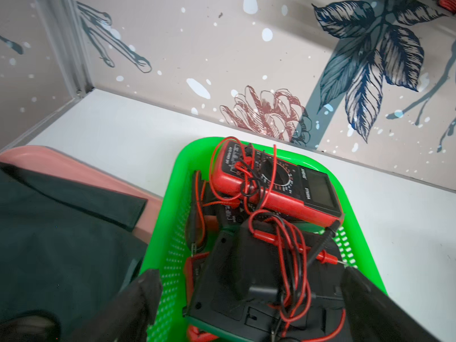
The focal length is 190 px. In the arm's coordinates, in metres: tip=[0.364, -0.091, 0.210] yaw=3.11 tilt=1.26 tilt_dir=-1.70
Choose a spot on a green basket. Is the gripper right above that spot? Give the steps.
Green basket: pixel (168, 252)
Going straight down, the gripper lands at: (213, 318)
Gap right in the picture ≈ -0.053 m
Gap up in the picture ≈ 0.049 m
Picture right, in the arm's axes = (cos(yaw), sin(yaw)) = (cos(3.11), sin(3.11)) = (-1.000, 0.032)
Picture up, in the arm's axes = (-sin(yaw), cos(yaw)) = (-0.032, -1.000)
Move = gap right × picture right + gap up × picture up = -0.053 × (-1.000, 0.032) + 0.049 × (-0.032, -1.000) = (0.051, -0.051) m
New position = tip + move = (0.364, -0.091) + (0.051, -0.051) = (0.415, -0.142) m
Length of the move = √(0.051² + (-0.051)²) = 0.072 m
Lined up (within 0.02 m)? 0.072 ≥ 0.02, so no
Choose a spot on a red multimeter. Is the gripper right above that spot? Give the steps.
Red multimeter: pixel (303, 196)
Going straight down, the gripper lands at: (213, 318)
Gap right in the picture ≈ 0.099 m
Gap up in the picture ≈ 0.124 m
Picture right, in the arm's axes = (cos(yaw), sin(yaw)) = (cos(3.11), sin(3.11)) = (-1.000, 0.032)
Picture up, in the arm's axes = (-sin(yaw), cos(yaw)) = (-0.032, -1.000)
Move = gap right × picture right + gap up × picture up = 0.099 × (-1.000, 0.032) + 0.124 × (-0.032, -1.000) = (-0.103, -0.121) m
New position = tip + move = (0.364, -0.091) + (-0.103, -0.121) = (0.261, -0.212) m
Length of the move = √((-0.103)² + (-0.121)²) = 0.159 m
Lined up (within 0.02 m)? 0.159 ≥ 0.02, so no
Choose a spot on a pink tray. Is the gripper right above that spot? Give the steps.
Pink tray: pixel (41, 159)
Going straight down, the gripper lands at: (213, 318)
Gap right in the picture ≈ -0.280 m
Gap up in the picture ≈ 0.186 m
Picture right, in the arm's axes = (cos(yaw), sin(yaw)) = (cos(3.11), sin(3.11)) = (-1.000, 0.032)
Picture up, in the arm's axes = (-sin(yaw), cos(yaw)) = (-0.032, -1.000)
Move = gap right × picture right + gap up × picture up = -0.280 × (-1.000, 0.032) + 0.186 × (-0.032, -1.000) = (0.274, -0.195) m
New position = tip + move = (0.364, -0.091) + (0.274, -0.195) = (0.638, -0.286) m
Length of the move = √(0.274² + (-0.195)²) = 0.336 m
Lined up (within 0.02 m)? 0.336 ≥ 0.02, so no
